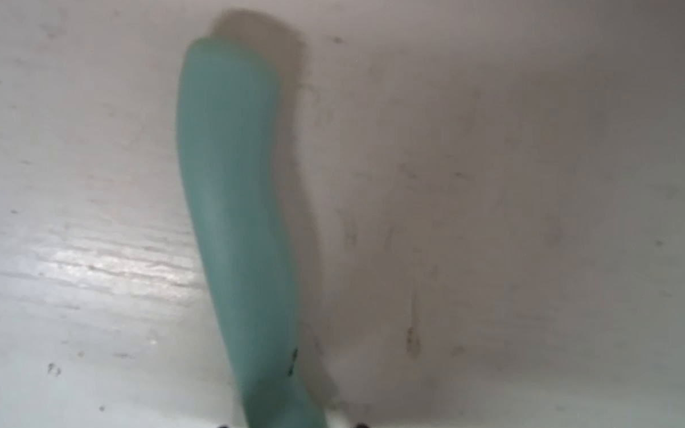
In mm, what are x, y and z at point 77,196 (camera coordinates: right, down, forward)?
(-57, -4, 74)

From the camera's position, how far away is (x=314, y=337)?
3.67 inches

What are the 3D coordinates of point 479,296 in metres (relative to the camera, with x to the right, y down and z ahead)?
(0.031, 0.018, 0.095)

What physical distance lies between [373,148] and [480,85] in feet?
0.075

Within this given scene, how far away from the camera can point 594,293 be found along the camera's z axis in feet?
0.322

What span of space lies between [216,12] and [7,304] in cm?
7.9

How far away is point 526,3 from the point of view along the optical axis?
7.7 cm

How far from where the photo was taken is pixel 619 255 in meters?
0.096

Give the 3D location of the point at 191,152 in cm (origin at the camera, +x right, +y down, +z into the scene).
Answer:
(-3.0, -1.1, 7.2)

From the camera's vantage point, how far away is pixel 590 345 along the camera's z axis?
0.103 metres

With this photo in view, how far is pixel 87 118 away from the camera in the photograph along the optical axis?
0.070 meters

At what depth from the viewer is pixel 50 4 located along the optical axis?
6.3cm

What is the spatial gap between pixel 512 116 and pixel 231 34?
0.186 ft

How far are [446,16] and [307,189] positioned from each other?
0.039m

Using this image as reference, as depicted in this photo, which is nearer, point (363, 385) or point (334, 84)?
point (334, 84)

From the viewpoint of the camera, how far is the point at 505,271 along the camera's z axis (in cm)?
9.4

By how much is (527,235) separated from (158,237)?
3.21 inches

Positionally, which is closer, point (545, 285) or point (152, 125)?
point (152, 125)

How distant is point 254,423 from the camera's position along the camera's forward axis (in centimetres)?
9.2

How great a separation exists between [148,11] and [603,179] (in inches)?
3.78

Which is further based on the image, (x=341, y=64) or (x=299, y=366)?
(x=299, y=366)
